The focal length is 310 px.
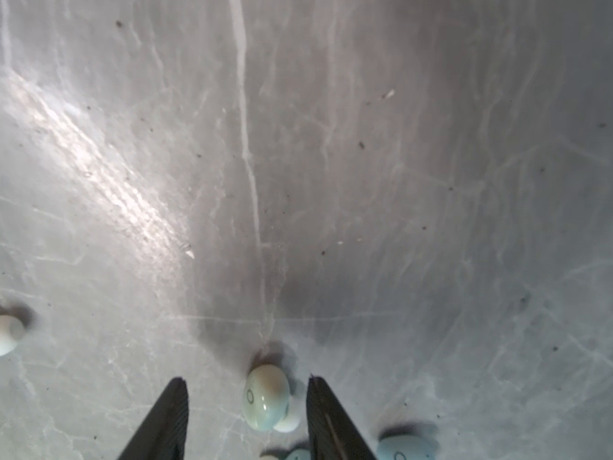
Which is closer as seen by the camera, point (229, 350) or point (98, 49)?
point (98, 49)

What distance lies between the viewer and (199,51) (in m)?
0.070

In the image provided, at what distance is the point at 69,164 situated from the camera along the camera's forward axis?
0.243 feet

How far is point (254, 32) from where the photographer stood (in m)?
0.071

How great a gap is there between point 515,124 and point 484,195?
19 mm

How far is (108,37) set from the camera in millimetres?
65

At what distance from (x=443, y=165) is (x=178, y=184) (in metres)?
0.075

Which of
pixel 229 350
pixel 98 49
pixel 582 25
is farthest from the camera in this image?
pixel 229 350

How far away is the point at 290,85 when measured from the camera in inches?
3.06

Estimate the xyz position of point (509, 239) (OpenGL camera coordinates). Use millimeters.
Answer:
(60, -2, -108)

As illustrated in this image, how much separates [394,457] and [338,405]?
0.067 m

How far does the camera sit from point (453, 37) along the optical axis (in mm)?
81

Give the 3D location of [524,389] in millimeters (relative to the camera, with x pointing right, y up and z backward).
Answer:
(81, -57, -140)

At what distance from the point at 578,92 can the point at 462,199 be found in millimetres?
35

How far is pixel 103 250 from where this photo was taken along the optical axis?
0.086m

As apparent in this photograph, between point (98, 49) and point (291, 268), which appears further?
point (291, 268)

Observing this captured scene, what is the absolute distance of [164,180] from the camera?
81mm

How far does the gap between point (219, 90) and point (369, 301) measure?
3.09 inches

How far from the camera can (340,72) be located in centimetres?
7.9

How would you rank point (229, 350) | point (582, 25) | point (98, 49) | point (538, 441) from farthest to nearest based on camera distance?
point (538, 441) → point (229, 350) → point (582, 25) → point (98, 49)

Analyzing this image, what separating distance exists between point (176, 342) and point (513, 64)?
0.409ft

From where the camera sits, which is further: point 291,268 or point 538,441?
point 538,441

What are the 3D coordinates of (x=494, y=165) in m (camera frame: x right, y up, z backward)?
(0.051, 0.017, -0.097)
